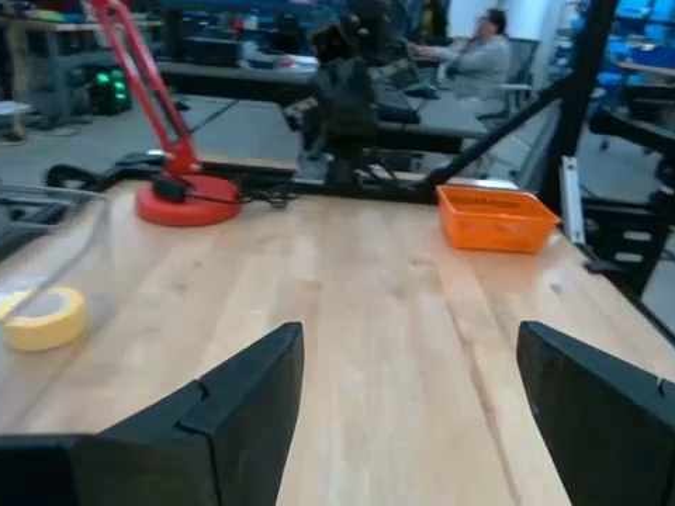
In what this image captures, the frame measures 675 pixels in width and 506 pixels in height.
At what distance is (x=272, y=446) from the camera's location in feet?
0.274

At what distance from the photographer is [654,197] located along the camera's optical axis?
79.8 centimetres

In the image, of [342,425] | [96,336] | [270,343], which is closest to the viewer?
[270,343]

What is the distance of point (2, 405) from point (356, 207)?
1.704ft

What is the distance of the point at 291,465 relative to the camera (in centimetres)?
30.5

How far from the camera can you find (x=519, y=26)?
3.780m

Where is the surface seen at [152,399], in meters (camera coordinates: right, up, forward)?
(-0.139, -0.111, 0.352)

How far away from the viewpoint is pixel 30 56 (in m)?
3.938

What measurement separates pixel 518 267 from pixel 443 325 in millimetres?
190

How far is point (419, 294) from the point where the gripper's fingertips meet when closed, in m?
0.415

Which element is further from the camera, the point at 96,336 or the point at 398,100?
the point at 398,100

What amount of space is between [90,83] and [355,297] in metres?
4.760

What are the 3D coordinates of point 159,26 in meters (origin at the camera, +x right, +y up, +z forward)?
(-0.416, 0.534, 1.096)

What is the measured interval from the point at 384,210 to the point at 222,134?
3094mm

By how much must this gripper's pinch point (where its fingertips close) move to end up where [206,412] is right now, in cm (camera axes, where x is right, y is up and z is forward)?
(-3.6, -0.2, -4.3)

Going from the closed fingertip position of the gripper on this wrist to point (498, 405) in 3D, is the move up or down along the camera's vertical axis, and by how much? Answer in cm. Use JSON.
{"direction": "down", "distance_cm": 10.6}

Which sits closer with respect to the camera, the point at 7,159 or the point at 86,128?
the point at 7,159

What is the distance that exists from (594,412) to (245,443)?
0.188 feet

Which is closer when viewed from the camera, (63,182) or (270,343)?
(270,343)

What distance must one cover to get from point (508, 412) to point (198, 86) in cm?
98.6

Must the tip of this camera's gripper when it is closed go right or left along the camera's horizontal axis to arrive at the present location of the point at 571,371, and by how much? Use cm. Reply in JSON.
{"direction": "right", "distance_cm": 2.5}

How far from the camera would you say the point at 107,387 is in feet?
1.179

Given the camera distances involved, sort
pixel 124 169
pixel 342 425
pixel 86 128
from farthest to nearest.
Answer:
pixel 86 128, pixel 124 169, pixel 342 425

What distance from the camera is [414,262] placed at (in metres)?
0.586

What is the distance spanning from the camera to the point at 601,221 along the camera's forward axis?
77.4 centimetres

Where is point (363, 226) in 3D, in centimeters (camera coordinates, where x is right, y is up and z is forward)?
(4.0, 3.8, 67.3)

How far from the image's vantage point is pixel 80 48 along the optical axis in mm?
4202
